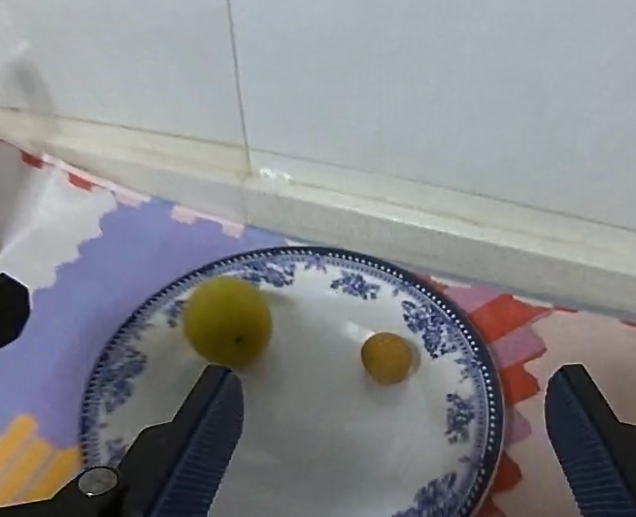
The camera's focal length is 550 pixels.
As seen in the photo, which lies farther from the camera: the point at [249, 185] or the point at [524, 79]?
The point at [249, 185]

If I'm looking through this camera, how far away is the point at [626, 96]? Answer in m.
0.224m

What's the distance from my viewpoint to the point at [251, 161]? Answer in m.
0.362m

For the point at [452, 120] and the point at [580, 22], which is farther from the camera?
The point at [452, 120]

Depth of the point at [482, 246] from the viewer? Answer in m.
0.305m

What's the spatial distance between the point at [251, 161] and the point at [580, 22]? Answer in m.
0.226m

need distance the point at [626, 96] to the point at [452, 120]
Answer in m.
0.094m

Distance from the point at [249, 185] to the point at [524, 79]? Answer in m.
0.190m

